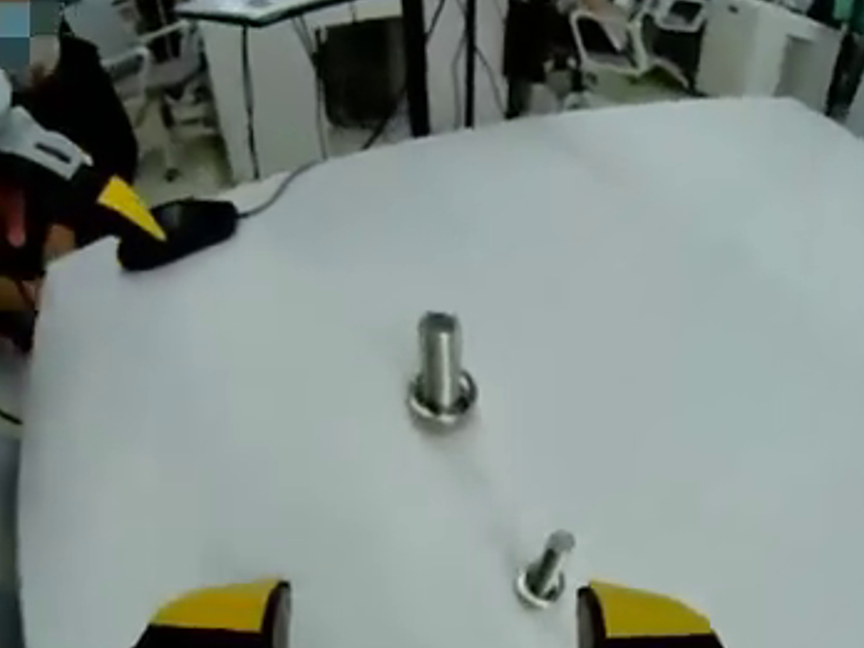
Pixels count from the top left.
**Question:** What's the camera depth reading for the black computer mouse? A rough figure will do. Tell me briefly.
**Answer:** Estimated at 404 millimeters.

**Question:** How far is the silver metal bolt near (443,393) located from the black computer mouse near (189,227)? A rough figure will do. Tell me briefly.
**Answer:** Around 276 millimeters, point to point.

